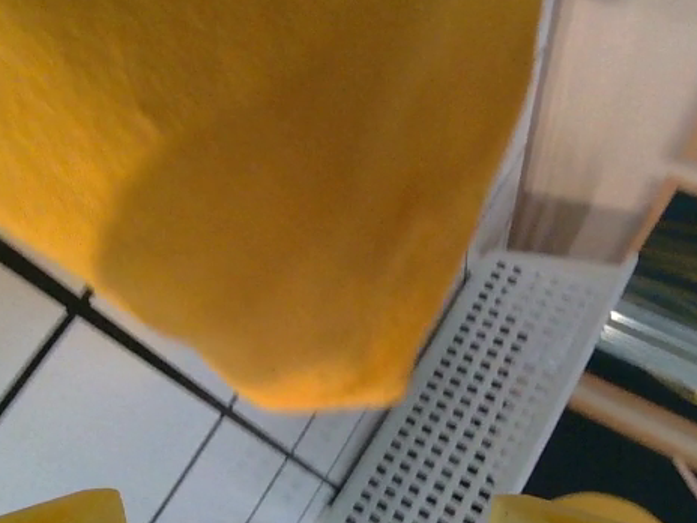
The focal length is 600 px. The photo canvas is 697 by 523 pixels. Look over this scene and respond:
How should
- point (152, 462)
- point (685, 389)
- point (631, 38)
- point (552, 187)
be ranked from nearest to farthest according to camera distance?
point (152, 462)
point (631, 38)
point (552, 187)
point (685, 389)

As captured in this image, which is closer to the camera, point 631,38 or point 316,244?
point 316,244

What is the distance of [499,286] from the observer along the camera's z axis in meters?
0.476

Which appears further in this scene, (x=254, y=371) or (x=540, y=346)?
(x=540, y=346)

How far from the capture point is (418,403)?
43.9 cm

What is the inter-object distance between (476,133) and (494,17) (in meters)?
0.026

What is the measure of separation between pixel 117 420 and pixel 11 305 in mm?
58

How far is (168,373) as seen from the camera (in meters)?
0.168

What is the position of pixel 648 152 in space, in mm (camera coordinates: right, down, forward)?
(221, -80, 465)

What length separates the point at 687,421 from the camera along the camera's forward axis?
64.6cm

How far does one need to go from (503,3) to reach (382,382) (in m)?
0.095

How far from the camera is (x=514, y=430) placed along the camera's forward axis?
0.404 meters

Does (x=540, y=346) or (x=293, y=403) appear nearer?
(x=293, y=403)

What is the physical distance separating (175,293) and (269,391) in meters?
0.039

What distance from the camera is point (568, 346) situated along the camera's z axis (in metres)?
0.425

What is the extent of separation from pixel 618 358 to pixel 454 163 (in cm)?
61.9

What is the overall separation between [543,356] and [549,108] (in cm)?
18.6

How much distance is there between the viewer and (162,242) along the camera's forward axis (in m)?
0.083

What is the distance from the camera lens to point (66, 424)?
0.136m

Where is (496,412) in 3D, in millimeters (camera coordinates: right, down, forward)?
(102, 105, 415)

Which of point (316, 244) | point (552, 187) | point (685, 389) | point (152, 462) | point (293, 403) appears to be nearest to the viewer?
point (316, 244)

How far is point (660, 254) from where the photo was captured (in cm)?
56.4

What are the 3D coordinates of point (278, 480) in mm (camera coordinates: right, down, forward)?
(-36, 114, 300)
